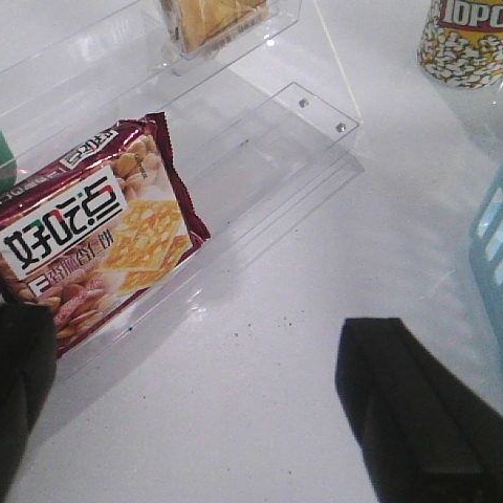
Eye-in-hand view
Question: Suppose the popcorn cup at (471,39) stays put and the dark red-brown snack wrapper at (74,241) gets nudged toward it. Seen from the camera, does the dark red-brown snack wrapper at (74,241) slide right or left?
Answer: Right.

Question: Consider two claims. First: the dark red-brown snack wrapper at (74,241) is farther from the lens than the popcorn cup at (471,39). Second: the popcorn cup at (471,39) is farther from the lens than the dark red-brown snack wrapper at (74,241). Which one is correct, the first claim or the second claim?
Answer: The second claim.

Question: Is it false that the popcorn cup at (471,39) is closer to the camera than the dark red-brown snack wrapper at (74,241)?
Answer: Yes.

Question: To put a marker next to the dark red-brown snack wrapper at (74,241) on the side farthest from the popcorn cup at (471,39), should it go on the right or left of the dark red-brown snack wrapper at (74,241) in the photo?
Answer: Left.

